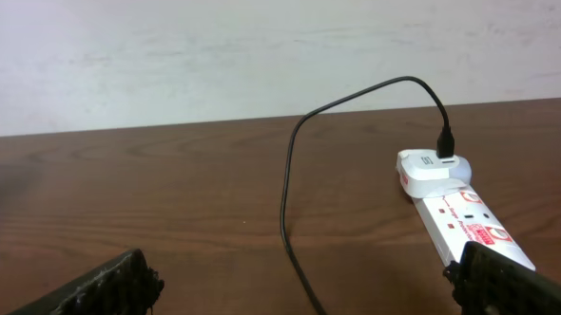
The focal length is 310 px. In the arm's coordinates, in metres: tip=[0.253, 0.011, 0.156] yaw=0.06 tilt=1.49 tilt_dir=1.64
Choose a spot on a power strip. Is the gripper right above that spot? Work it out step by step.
Power strip: pixel (461, 221)
Where the gripper would land: below the image
Error right in the image ≈ 0.146 m
Error up in the image ≈ 0.169 m
Image right, in the arm's axes = (cos(yaw), sin(yaw)) = (cos(0.06), sin(0.06)) = (0.998, 0.060)
Image up, in the arm's axes = (-sin(yaw), cos(yaw)) = (-0.060, 0.998)
Move = error right * image right + error up * image up = 0.146 * (0.998, 0.060) + 0.169 * (-0.060, 0.998) = (0.136, 0.177) m
Target = tip + move = (0.253, 0.011) + (0.136, 0.177) = (0.389, 0.188) m
Distance to move = sqrt(0.136^2 + 0.177^2) = 0.223 m
Lined up (within 0.02 m)? 0.223 >= 0.02, so no
